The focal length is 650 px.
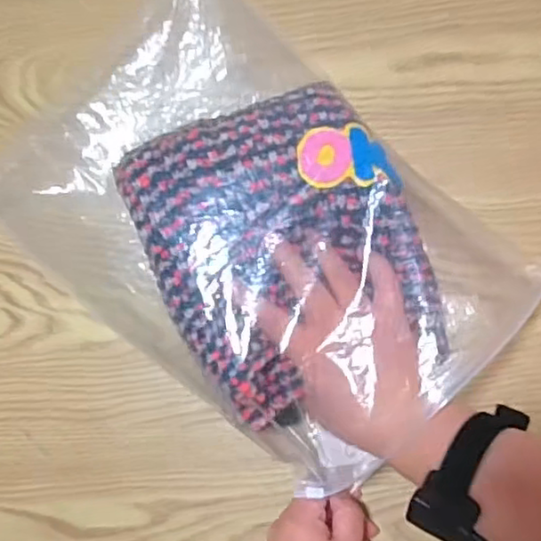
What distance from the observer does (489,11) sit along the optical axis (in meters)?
0.510

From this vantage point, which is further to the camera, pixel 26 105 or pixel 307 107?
pixel 26 105

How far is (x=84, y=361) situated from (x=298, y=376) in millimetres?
198

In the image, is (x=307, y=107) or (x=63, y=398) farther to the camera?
(x=63, y=398)

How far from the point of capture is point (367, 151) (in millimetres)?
426

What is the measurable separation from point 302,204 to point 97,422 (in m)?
0.248

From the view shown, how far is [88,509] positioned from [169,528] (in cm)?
6.6

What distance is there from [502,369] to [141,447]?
285 millimetres

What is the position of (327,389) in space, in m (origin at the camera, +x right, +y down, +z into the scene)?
(0.036, 0.076, 0.405)

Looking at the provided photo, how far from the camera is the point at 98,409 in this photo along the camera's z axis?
0.519m

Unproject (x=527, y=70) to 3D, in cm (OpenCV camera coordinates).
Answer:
(19.7, -15.3, 50.0)

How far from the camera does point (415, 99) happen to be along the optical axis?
1.668ft

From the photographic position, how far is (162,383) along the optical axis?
51.6cm

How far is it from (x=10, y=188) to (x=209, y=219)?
19.8cm

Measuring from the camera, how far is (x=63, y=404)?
519mm

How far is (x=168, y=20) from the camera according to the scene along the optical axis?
52.7 cm

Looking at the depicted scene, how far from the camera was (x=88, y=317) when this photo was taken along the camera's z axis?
0.526 m

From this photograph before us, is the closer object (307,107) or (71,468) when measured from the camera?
(307,107)

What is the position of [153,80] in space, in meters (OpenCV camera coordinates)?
(-0.093, -0.151, 0.530)

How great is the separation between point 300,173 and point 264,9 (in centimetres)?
17.2

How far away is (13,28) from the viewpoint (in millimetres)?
559

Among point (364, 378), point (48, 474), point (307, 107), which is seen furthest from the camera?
point (48, 474)

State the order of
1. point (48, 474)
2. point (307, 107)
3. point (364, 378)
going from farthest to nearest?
point (48, 474)
point (307, 107)
point (364, 378)
